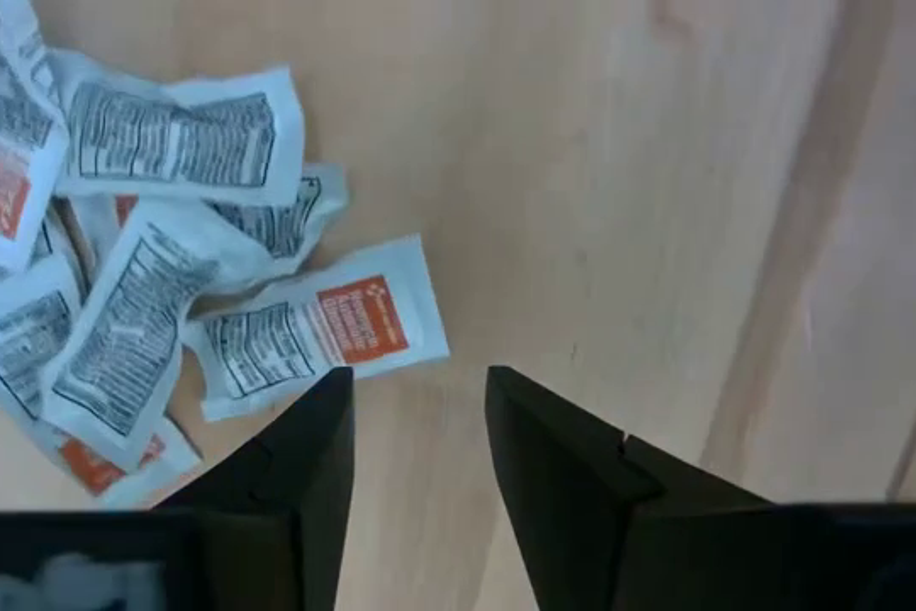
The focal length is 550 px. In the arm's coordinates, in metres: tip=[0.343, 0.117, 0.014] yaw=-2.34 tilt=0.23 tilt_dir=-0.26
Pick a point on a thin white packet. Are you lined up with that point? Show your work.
Thin white packet: at (351, 314)
Where the gripper would land: (436, 369)
Gap right in the image ≈ -0.018 m
Gap up in the image ≈ 0.013 m
Image right, in the arm's axes = (cos(yaw), sin(yaw)) = (cos(-2.34), sin(-2.34)) = (-0.696, -0.718)
Image up, in the arm's axes = (-sin(yaw), cos(yaw)) = (0.718, -0.696)
Move = gap right × image right + gap up × image up = -0.018 × (-0.696, -0.718) + 0.013 × (0.718, -0.696) = (0.022, 0.004) m
New position = tip + move = (0.343, 0.117) + (0.022, 0.004) = (0.365, 0.121) m
Distance to move = √(0.022² + 0.004²) = 0.022 m
Lined up (within 0.02 m)? 0.022 ≥ 0.02, so no
